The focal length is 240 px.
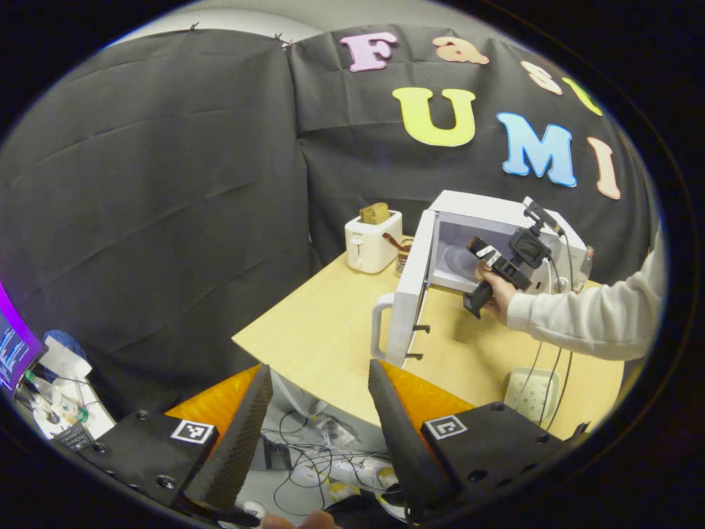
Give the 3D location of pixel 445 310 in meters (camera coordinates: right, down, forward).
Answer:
(0.257, 0.138, 0.595)

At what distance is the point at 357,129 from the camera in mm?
888

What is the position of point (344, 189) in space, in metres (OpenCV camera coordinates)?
(-0.028, -0.410, 1.087)

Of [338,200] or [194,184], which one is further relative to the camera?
[338,200]

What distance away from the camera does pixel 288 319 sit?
1.922ft

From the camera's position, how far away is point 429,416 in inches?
3.03

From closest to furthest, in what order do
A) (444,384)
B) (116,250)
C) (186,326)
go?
(444,384), (116,250), (186,326)

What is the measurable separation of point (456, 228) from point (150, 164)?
0.99 metres

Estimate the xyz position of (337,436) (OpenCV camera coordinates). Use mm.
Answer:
(-23, 820, 733)

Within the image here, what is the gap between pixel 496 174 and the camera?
0.78 meters

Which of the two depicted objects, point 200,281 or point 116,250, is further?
point 200,281

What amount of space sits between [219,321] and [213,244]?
378 millimetres

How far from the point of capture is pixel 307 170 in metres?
1.07

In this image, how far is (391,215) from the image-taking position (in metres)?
0.86

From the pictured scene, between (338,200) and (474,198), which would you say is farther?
(338,200)

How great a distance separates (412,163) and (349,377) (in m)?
0.93

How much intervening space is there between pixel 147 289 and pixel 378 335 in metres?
0.76

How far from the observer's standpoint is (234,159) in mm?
731

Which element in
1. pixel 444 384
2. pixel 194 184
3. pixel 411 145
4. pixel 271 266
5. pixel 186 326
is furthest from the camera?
pixel 271 266

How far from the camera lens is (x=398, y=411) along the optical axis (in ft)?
0.28

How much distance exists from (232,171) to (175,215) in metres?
0.29

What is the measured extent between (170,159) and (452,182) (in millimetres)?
1093

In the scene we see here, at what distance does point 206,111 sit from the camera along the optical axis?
1.831ft
